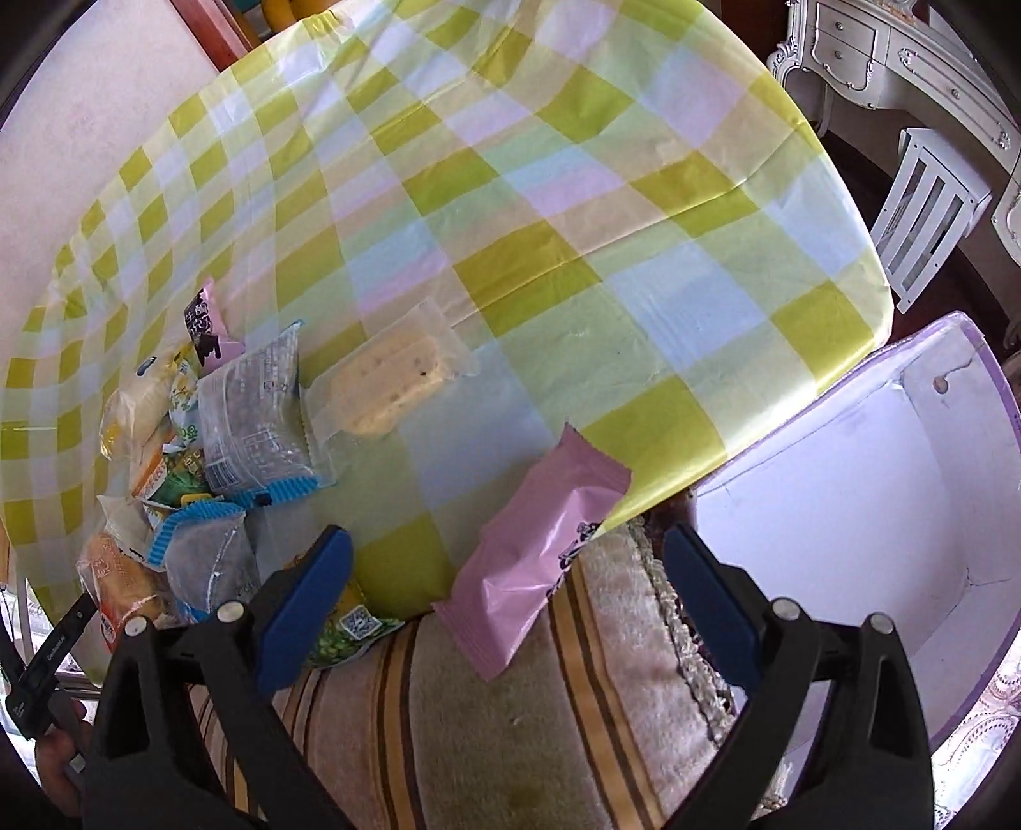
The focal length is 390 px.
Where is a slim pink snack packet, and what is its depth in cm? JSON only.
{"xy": [522, 557], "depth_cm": 11.5}
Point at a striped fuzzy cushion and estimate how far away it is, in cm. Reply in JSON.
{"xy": [593, 733], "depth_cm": 8.7}
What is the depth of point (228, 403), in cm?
14.5
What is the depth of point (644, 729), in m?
0.087
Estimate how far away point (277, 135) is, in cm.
31.3
